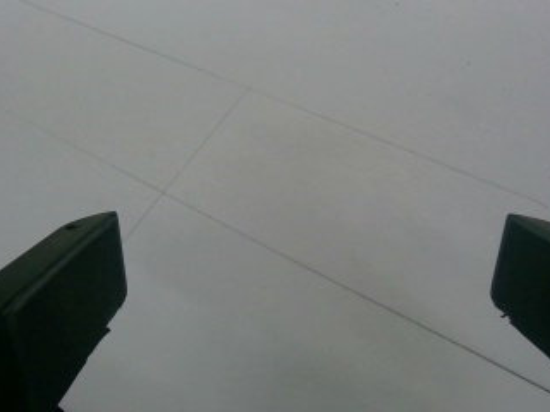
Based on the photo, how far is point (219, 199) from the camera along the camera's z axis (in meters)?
0.210

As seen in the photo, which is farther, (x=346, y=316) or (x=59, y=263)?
(x=346, y=316)

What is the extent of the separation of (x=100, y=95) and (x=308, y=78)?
0.142 m

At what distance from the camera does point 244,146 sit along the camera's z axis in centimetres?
22.7

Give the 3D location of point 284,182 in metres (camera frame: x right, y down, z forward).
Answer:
(0.005, -0.013, 0.214)

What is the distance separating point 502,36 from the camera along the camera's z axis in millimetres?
266

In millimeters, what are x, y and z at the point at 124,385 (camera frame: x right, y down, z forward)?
(-67, 81, 166)

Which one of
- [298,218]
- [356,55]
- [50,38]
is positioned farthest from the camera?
[50,38]

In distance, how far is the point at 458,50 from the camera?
0.261m

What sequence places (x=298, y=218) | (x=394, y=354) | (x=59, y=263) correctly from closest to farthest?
(x=59, y=263), (x=394, y=354), (x=298, y=218)

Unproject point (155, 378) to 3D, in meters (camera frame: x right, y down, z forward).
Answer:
(-0.054, 0.078, 0.167)

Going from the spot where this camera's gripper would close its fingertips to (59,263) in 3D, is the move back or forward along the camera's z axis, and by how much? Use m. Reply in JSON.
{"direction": "back", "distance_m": 0.046}

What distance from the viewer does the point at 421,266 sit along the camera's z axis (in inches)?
7.37

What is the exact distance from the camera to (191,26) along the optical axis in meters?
0.283

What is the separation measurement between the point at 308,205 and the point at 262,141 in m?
0.052

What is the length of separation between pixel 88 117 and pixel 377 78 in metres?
0.193

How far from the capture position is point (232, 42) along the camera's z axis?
10.74 inches

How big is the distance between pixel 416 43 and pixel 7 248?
29.0cm

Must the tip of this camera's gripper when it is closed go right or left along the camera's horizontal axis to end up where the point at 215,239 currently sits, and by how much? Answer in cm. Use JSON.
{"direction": "left", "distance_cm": 4.0}

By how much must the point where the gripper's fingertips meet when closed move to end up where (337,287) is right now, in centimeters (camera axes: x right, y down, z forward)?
(2.3, 3.4, 7.2)

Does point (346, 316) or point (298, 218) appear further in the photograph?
point (298, 218)

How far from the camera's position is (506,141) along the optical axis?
222 millimetres

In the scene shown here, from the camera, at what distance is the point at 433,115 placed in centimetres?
23.3

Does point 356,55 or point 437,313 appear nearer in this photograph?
point 437,313

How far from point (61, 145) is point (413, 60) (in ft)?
0.785

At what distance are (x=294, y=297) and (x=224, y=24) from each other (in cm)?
21.4

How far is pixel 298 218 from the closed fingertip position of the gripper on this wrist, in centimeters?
9.0
